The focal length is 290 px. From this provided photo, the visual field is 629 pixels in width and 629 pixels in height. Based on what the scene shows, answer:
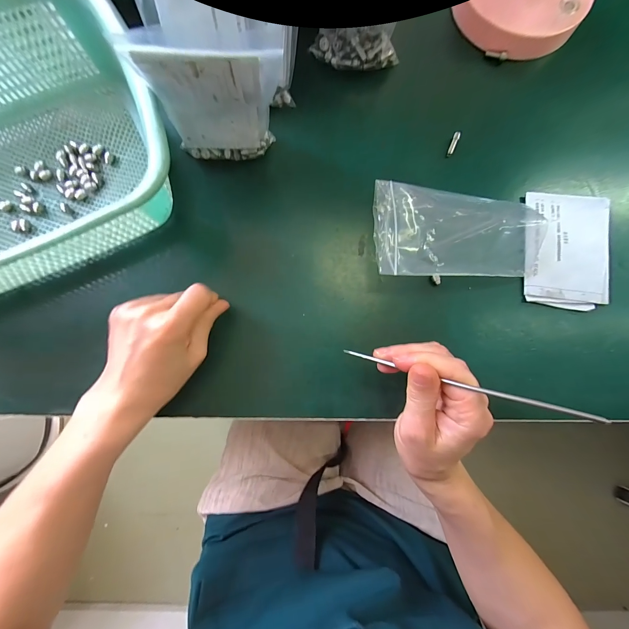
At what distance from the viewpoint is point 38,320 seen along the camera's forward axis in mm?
305

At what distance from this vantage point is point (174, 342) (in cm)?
20.4

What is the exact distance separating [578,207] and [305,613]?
41.6 centimetres

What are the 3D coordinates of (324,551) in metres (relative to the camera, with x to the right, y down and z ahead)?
(0.010, 0.240, 0.293)

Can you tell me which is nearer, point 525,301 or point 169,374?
point 169,374

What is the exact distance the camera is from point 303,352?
14.98 inches

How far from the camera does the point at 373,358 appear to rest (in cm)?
21.5

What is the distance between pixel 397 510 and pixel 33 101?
0.608 m

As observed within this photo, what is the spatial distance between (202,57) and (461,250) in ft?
0.802

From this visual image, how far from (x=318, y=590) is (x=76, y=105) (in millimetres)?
502

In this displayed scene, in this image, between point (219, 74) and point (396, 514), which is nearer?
point (219, 74)

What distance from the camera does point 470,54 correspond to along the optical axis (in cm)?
31.1

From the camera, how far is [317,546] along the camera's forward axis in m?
0.295

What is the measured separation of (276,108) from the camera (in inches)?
11.73

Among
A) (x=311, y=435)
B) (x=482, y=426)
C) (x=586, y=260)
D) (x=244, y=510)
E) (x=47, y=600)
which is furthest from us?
(x=311, y=435)

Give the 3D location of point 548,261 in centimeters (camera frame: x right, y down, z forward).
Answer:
(21.4, -4.8, 26.6)

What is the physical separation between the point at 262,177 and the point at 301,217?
0.191 feet

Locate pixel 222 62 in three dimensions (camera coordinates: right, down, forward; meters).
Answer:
(-0.059, -0.160, 0.184)

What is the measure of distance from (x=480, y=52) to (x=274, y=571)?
0.578m

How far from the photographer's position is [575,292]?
0.265 m

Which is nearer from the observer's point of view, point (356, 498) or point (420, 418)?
point (420, 418)

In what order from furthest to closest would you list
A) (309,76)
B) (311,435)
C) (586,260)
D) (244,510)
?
(311,435)
(244,510)
(309,76)
(586,260)

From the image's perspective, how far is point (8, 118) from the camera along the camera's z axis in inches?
11.25
